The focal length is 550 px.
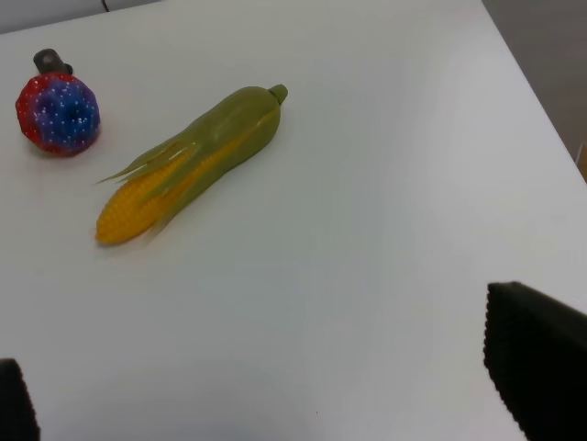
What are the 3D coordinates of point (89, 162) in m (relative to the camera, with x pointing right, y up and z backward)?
(-0.173, 0.053, -0.476)

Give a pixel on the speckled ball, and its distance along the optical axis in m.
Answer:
(58,114), 0.444 m

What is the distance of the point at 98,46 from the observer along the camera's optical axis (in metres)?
0.59

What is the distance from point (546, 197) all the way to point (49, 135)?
0.39 meters

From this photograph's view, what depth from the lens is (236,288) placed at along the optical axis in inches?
15.18

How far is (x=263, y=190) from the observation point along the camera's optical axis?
0.44 m

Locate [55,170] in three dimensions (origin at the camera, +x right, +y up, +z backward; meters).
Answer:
(-0.201, 0.046, -0.474)

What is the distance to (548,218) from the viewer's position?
394 millimetres

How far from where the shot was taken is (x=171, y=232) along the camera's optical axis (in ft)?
1.38

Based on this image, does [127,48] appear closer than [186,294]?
No

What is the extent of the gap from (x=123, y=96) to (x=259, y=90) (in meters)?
0.15

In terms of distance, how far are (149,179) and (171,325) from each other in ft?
0.37

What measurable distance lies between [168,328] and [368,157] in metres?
0.21

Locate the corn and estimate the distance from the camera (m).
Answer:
[188, 161], 0.418 m

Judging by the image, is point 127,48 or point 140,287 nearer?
point 140,287

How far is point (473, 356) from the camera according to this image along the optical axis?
33.7 centimetres

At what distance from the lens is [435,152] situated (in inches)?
17.50

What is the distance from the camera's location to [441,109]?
0.47 m

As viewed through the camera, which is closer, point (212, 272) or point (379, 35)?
point (212, 272)
